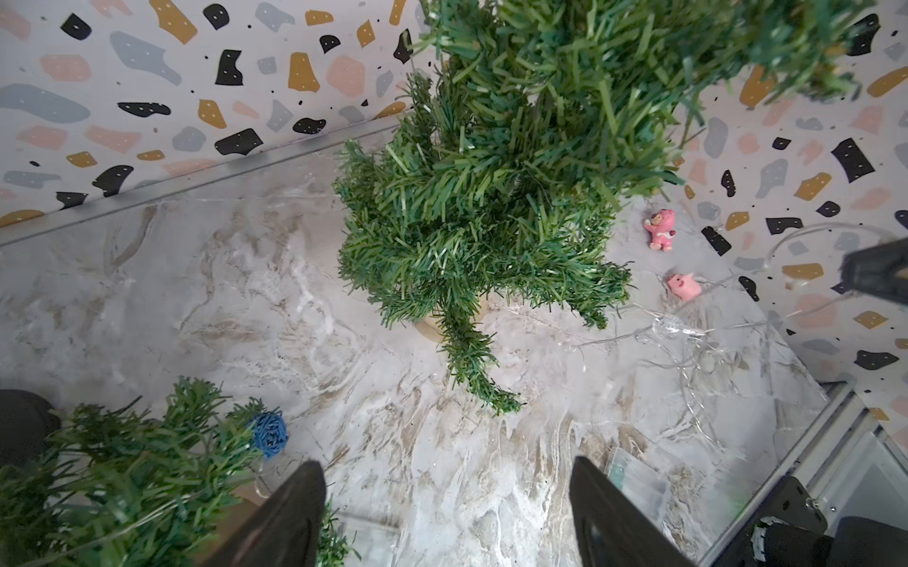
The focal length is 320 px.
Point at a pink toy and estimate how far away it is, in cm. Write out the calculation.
Pixel: (660, 225)
Opposite edges: (658, 211), (660, 249)
Apparent size = √((660 − 658)² + (249 − 211)²) = 38 px
True size ≈ 5.9 cm
Depth = focal length × true size / apparent size = 320 × 5.9 / 38 = 49.7 cm
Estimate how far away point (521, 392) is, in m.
0.41
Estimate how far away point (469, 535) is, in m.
0.35
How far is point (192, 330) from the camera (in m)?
0.36
